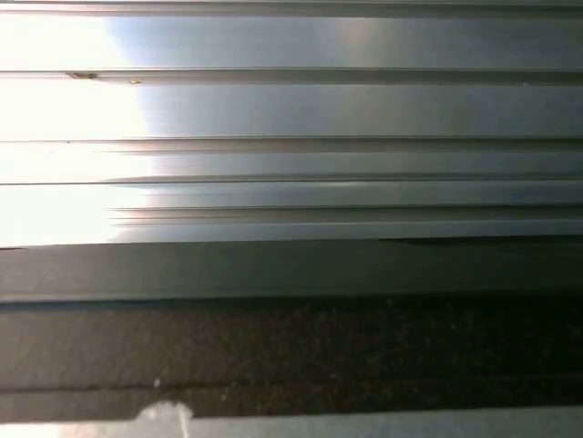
The picture puts the surface at 524,161 at a depth of 9.3 inches.
Along the camera's viewing axis, the surface at 322,176 is 9.4 inches out.
The distance between the lens and the surface at 200,166 is 9.1 inches.
